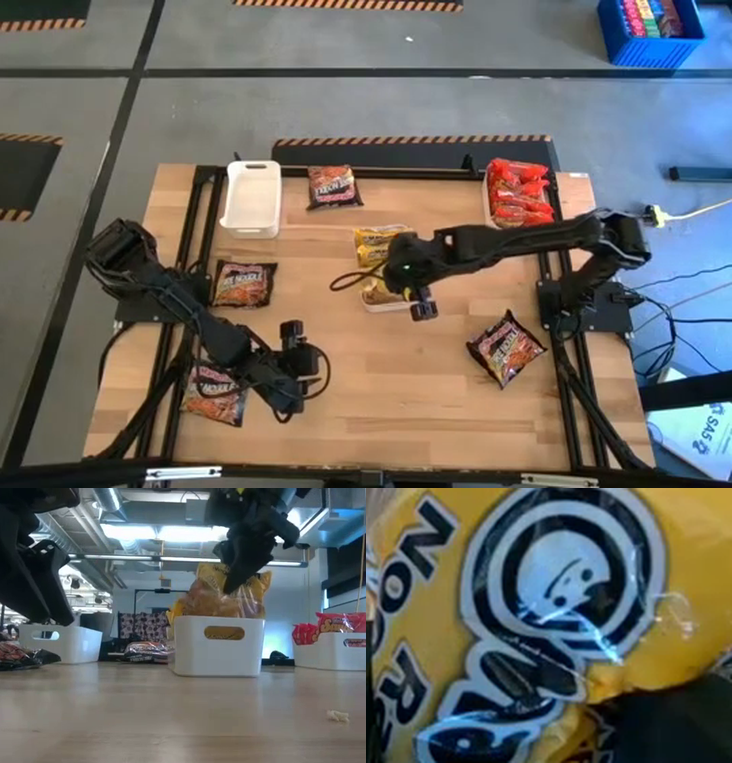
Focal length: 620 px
Point [459, 606] and the yellow Maruchan noodle packet located at [638, 536] are 2 cm apart.
The distance between the camera and the yellow Maruchan noodle packet located at [638, 536] comes out to 7 cm.
Along the camera's viewing axis, point [725, 653] is 8 cm out.
Point [670, 672] is at a depth of 8 cm.
Taking depth into account, point [422, 672] and point [670, 672] are 3 cm apart.
The camera is separated from point [659, 739] by 8 cm.
In camera coordinates, point [459, 606] has a depth of 7 cm.
Measured from the camera, point [520, 494] is 7 cm away.
